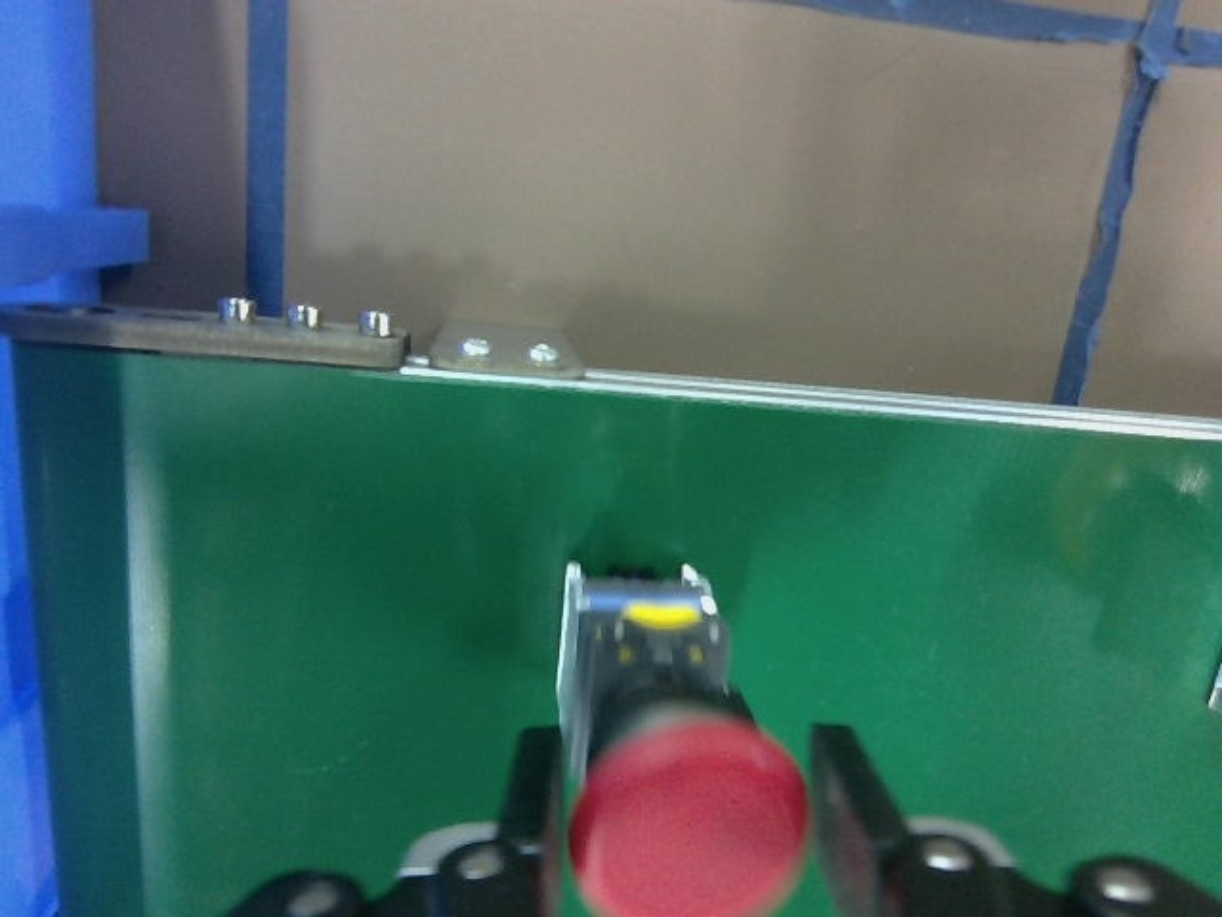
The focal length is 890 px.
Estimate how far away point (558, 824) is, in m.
0.139
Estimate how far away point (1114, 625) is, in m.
0.222
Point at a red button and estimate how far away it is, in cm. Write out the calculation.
Location: (694, 812)
Endpoints: (573, 818), (808, 818)
Size in pixels = 808 - 573 = 235 px
True size ≈ 3.9 cm
Depth = focal length · true size / size in pixels = 890 · 3.9 / 235 = 14.8 cm
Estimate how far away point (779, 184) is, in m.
0.253
